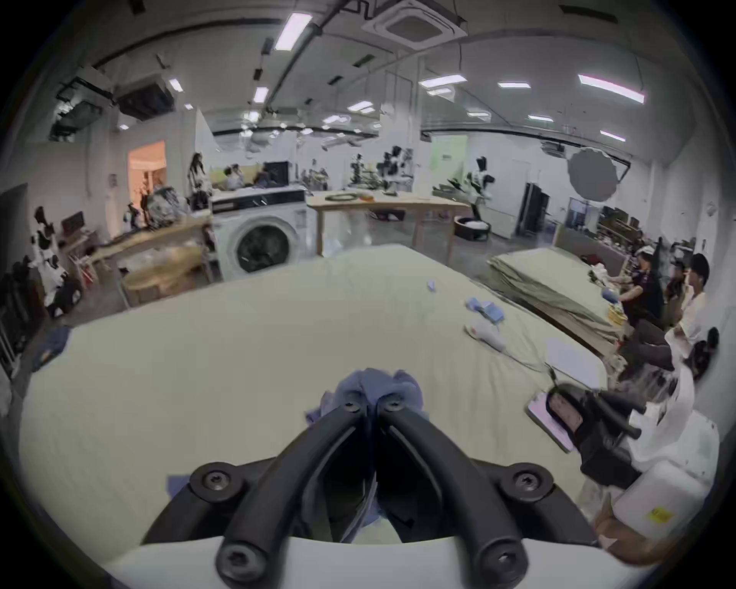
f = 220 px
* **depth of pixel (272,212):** 1.15 m
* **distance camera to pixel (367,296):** 0.69 m
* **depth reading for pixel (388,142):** 5.37 m
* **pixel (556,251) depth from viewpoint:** 2.07 m
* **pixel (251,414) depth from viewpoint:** 0.33 m
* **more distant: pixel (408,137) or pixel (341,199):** Pixel (408,137)
